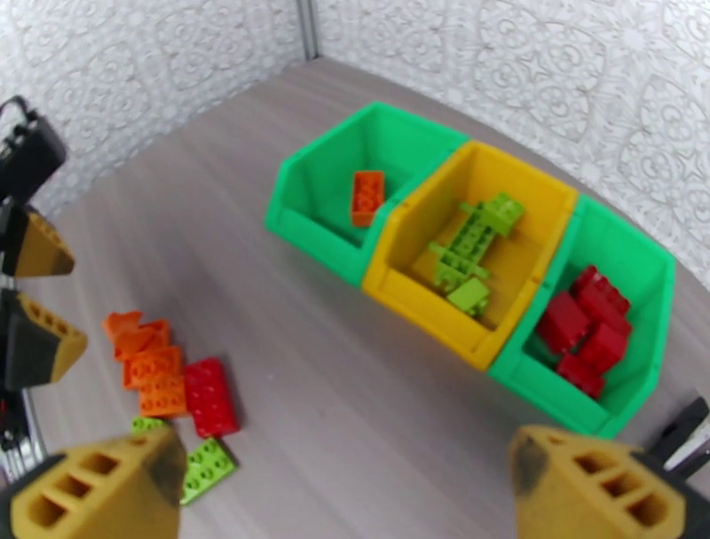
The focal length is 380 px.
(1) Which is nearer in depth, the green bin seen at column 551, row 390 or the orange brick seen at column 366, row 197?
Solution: The green bin
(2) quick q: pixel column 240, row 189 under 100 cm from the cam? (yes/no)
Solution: Yes
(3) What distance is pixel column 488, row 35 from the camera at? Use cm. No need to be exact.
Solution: Approx. 40 cm
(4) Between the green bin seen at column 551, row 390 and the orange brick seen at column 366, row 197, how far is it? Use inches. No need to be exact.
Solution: Approx. 10 in
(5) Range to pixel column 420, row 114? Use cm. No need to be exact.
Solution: Approx. 50 cm
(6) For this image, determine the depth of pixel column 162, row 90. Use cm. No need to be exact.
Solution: Approx. 55 cm
